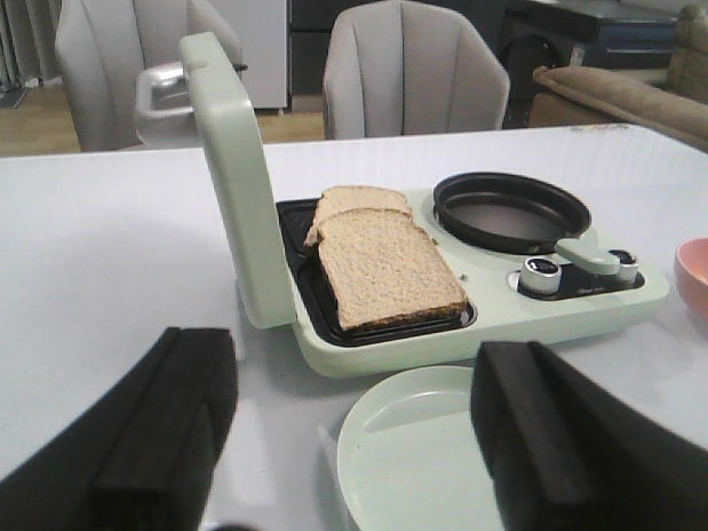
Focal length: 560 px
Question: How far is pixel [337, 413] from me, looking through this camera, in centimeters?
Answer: around 43.9 centimeters

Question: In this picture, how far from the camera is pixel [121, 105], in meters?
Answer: around 1.574 meters

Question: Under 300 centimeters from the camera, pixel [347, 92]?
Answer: yes

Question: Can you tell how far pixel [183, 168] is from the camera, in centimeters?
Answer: around 81.3 centimeters

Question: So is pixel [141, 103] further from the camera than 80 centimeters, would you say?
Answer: no

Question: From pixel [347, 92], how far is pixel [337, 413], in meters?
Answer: around 1.033 meters

